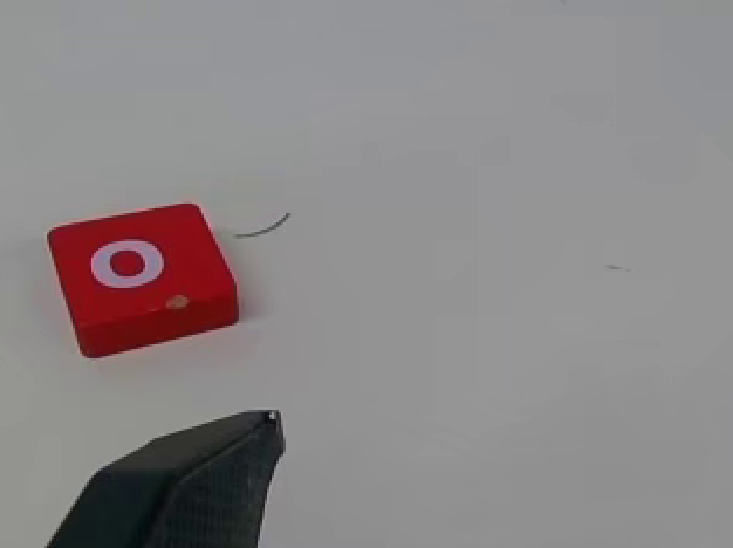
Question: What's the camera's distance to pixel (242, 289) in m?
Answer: 0.220

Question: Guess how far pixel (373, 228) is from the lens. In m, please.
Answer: 0.241

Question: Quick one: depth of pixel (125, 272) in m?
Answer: 0.206

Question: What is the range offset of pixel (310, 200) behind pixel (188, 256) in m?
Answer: 0.034

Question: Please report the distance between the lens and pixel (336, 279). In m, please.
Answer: 0.225

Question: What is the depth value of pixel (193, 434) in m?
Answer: 0.095

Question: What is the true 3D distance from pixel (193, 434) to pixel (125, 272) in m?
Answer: 0.118

